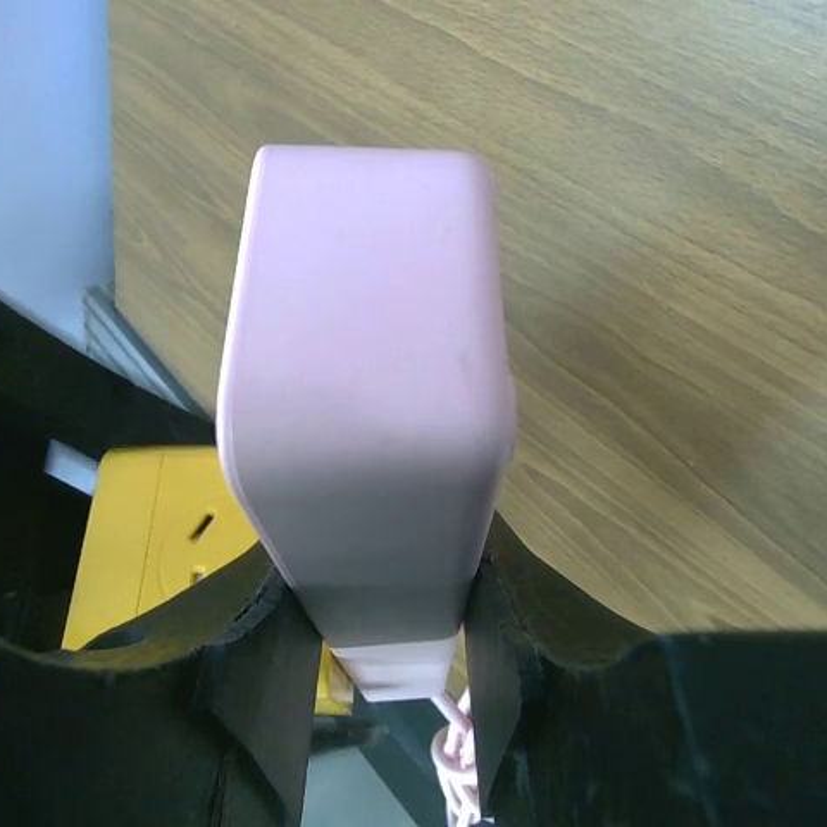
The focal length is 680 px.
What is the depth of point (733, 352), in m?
0.227
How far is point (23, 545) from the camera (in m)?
0.169
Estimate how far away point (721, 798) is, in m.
0.031
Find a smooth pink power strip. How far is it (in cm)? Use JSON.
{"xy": [367, 397], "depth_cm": 6.7}
